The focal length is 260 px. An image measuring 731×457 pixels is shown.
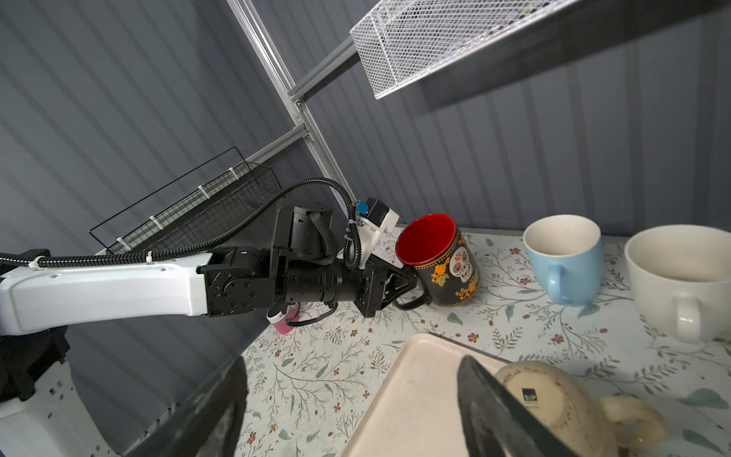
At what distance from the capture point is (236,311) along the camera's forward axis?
285mm

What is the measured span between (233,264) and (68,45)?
2.081ft

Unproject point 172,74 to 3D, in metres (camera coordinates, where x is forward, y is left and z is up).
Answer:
(0.630, 0.447, 0.344)

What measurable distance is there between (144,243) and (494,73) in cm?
79.1

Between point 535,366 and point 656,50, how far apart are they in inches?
14.20

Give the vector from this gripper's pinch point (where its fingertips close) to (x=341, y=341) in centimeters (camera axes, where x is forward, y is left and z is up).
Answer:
(44.3, 2.7, -17.8)

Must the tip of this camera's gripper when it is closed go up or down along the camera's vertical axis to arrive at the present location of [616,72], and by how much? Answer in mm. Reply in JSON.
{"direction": "up", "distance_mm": 229}

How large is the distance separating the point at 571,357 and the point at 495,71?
0.398 m

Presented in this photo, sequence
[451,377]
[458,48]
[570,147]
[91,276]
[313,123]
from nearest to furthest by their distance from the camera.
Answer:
[91,276] < [458,48] < [451,377] < [570,147] < [313,123]

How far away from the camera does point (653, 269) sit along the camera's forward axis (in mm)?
303

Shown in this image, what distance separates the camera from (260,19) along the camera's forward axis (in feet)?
2.334

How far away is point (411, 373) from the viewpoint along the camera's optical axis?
1.329 ft

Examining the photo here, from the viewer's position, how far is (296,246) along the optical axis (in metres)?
0.303

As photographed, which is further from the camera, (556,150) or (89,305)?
(556,150)

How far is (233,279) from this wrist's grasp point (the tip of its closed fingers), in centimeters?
22.4

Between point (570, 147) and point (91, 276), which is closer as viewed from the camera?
point (91, 276)

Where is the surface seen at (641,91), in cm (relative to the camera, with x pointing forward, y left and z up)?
(31.8, -35.8, 15.3)

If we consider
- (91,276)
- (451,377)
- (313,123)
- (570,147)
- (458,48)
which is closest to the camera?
(91,276)

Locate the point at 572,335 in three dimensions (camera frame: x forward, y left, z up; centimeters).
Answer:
(34.1, -29.1, -13.8)

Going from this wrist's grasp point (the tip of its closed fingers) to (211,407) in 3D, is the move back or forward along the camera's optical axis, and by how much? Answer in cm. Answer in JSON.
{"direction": "back", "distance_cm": 2.4}

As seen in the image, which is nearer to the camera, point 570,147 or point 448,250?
point 448,250

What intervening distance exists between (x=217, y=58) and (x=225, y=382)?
2.729 ft

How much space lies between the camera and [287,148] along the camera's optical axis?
0.817 m

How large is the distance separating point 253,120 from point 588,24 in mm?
730

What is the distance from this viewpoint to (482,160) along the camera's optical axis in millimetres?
510

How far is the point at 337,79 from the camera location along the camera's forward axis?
65.1 cm

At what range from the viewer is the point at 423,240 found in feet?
1.468
